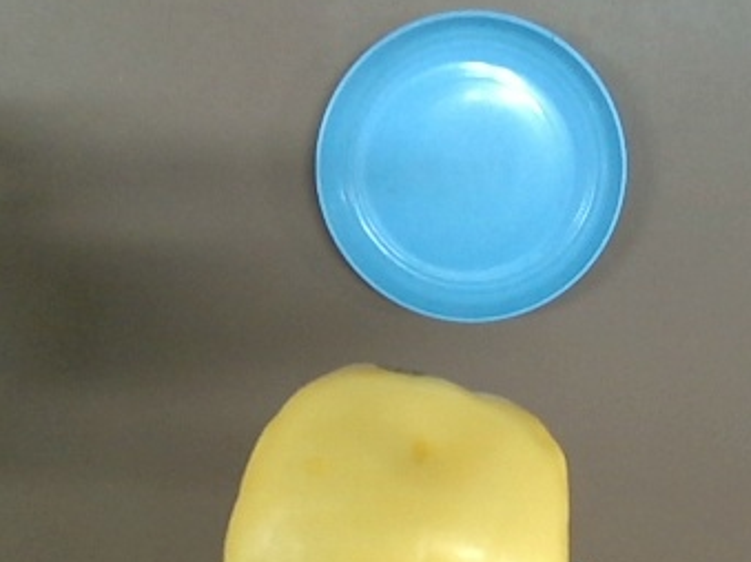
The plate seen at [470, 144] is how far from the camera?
556 mm
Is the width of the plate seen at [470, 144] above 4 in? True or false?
True
